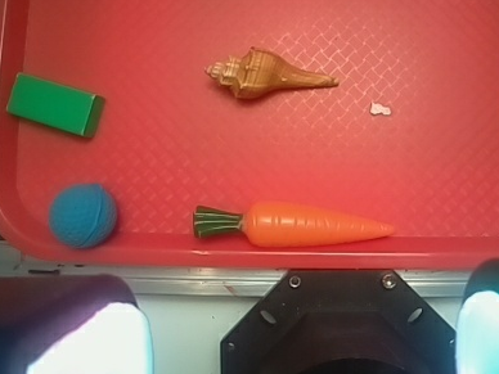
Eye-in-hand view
How long is the green block @ (55, 103), as best you can tell?

~6.3cm

Not the length, the width: how wide is the green block @ (55, 103)?

~2.8cm

Any idea how far the green block @ (55, 103) is from the tan spiral seashell @ (264, 73)?

~14.2cm

How wide does the hand have to open to take the blue ball @ (85, 215)?

~4.1cm

What is the distance between the orange toy carrot @ (304, 225) and the blue ball @ (85, 215), measured point to point?

~13.4cm

